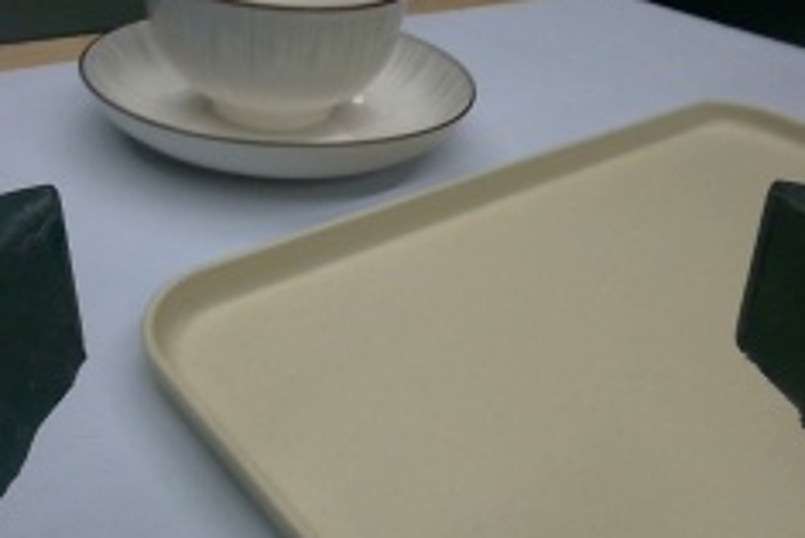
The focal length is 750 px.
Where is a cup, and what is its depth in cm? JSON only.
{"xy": [275, 15], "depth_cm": 28.1}
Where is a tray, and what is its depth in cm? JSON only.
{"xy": [457, 371], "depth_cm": 22.2}
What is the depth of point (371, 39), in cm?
30.6
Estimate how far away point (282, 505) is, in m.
0.16
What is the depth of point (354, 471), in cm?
18.6
